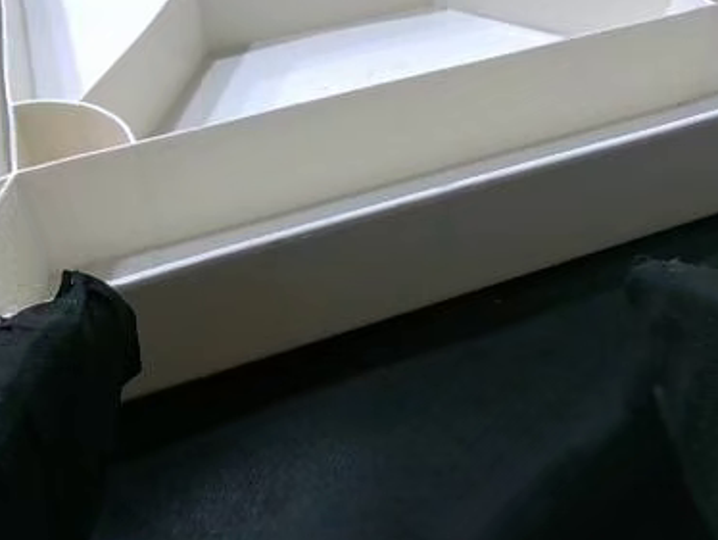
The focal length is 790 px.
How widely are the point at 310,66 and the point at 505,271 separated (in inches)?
4.80

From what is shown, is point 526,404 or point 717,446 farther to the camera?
point 526,404

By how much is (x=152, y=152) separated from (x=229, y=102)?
0.252 feet

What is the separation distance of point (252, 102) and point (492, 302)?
0.11 metres

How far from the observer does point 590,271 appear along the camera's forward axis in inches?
6.64

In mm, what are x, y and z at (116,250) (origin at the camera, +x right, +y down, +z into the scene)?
(-55, -4, 174)

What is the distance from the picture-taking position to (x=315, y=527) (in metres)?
0.14

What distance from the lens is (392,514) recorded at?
138mm

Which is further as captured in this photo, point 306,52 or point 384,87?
point 306,52

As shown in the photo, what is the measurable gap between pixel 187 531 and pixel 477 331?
0.07m

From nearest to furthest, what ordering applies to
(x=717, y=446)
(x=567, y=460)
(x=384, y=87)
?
(x=717, y=446) < (x=567, y=460) < (x=384, y=87)

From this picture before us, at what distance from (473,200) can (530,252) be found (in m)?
0.03

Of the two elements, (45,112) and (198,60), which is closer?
(45,112)

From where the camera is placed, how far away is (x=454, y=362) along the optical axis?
0.532ft

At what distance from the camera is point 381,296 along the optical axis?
6.22 inches

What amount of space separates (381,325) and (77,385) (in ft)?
0.30

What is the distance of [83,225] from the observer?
0.543 feet

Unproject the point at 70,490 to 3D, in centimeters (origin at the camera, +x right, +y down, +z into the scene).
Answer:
(-3.0, 2.2, 8.0)

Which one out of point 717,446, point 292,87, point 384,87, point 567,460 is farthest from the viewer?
point 292,87

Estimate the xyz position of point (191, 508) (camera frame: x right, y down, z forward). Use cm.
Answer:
(-3.0, 4.2, 14.0)

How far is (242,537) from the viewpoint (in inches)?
5.34

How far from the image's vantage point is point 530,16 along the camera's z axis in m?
0.27

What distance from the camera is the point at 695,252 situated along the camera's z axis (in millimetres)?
170
